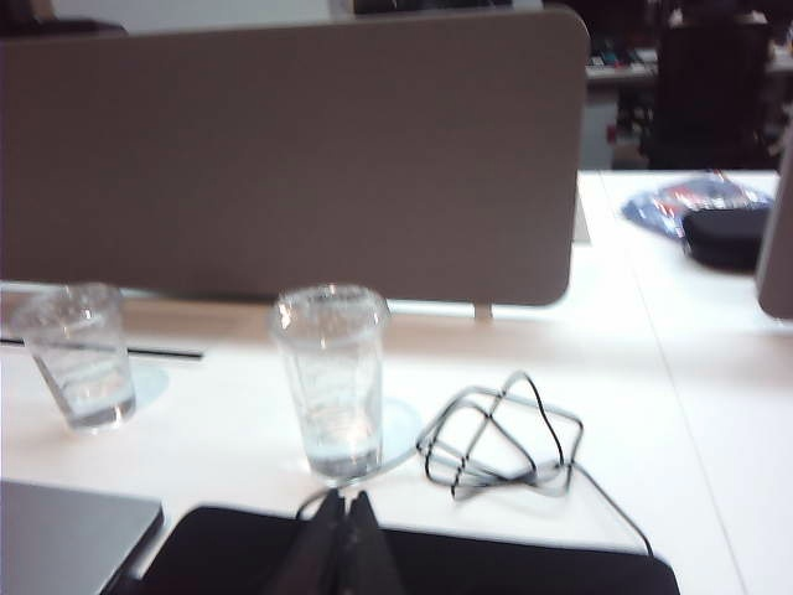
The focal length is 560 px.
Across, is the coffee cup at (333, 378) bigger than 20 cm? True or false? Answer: false
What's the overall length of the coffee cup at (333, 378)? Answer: Roughly 16.4 cm.
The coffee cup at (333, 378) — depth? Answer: The coffee cup at (333, 378) sits about 41.9 cm away.
